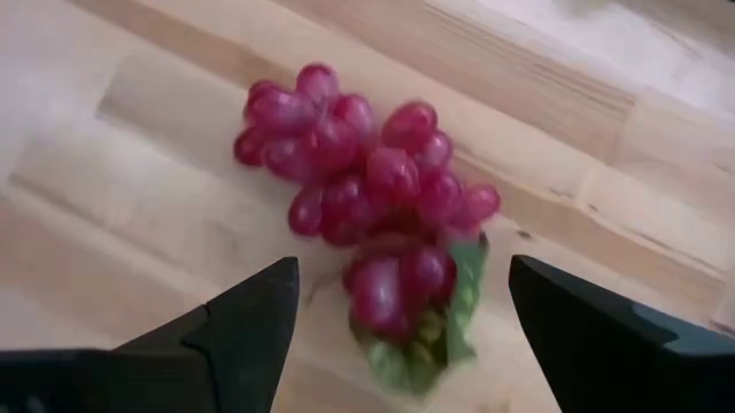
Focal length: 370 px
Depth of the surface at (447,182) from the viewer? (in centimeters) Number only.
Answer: 13.9
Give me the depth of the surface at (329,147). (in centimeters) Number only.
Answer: 14.0
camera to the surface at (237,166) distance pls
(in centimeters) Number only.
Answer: 17.3
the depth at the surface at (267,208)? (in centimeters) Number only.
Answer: 17.2
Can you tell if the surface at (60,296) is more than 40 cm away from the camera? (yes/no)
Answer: No.
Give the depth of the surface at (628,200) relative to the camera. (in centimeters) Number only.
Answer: 17.2
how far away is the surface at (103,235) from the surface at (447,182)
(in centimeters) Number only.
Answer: 15.9
